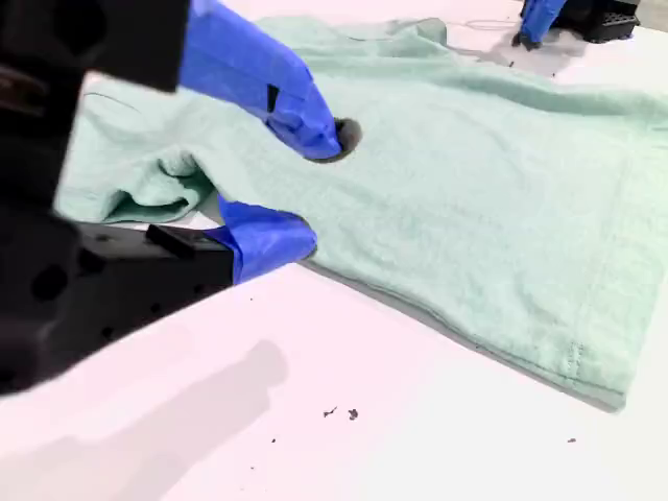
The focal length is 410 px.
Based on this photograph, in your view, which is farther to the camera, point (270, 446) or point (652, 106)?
point (652, 106)

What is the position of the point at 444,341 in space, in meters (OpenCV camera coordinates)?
(0.061, 0.049, 0.233)

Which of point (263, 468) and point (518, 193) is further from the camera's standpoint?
point (518, 193)

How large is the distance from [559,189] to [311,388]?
0.734ft

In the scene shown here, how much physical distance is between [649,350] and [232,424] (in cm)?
22.8

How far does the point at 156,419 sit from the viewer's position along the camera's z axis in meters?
0.21

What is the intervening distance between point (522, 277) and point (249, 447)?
18.1 cm

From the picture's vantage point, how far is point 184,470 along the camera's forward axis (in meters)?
0.19

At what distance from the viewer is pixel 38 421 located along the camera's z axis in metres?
0.21

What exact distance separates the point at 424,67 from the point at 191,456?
377 millimetres

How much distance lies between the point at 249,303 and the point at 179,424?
0.08 meters

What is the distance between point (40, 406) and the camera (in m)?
0.21

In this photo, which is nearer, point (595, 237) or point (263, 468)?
point (263, 468)

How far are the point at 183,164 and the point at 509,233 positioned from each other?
0.786 feet

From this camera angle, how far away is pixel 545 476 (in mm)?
185

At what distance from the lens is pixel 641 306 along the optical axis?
0.23m

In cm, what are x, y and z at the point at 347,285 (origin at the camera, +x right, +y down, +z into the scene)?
(0.6, 1.9, 26.1)

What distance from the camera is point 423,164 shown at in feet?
1.04

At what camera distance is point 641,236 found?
26.4 centimetres

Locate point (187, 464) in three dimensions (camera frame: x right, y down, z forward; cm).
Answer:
(-7.1, 9.9, 19.2)

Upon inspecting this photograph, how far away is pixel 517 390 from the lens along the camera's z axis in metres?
0.21
